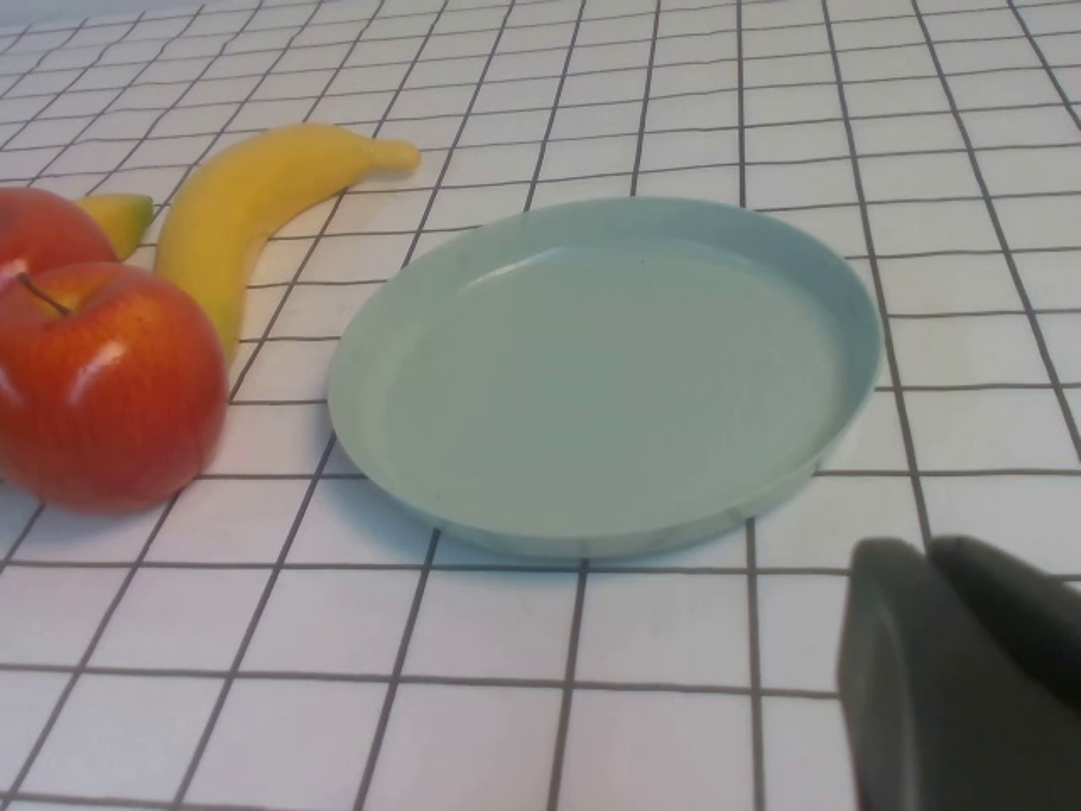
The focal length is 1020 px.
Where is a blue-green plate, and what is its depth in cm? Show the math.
Pixel: (610, 372)
Opposite edges: (327, 390), (879, 368)
Size in pixels = √((879 − 327)² + (390 − 368)²) = 552 px
Actual size ≈ 18.6 cm
Depth = focal length × actual size ÷ size in pixels = 1020 × 18.6 ÷ 552 = 34.4 cm
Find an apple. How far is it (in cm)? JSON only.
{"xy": [107, 379], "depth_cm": 30.6}
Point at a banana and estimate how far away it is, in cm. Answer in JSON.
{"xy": [254, 193], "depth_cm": 45.0}
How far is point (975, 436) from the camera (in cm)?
32.5
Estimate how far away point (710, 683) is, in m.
0.269
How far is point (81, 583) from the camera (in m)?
0.330
